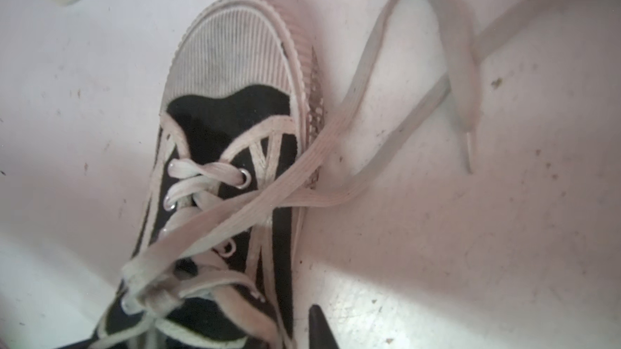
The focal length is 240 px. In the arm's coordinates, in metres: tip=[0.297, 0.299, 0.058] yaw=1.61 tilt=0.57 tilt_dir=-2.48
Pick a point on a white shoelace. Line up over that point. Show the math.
White shoelace: at (199, 232)
Where the gripper would land: (324, 275)
Offset right in the image ~ -0.037 m
Offset up in the image ~ 0.032 m
Image right, in the arm's axes = (cos(yaw), sin(yaw)) = (cos(1.61), sin(1.61)) = (-0.039, 0.999)
Image up, in the arm's axes = (-sin(yaw), cos(yaw)) = (-0.999, -0.039)
Move = offset right * image right + offset up * image up = -0.037 * (-0.039, 0.999) + 0.032 * (-0.999, -0.039) = (-0.031, -0.038) m
Target = tip + move = (0.297, 0.299) + (-0.031, -0.038) = (0.266, 0.261) m
Distance to move = sqrt((-0.031)**2 + (-0.038)**2) = 0.049 m
Lined up before moving (within 0.02 m)? 0.049 >= 0.02, so no
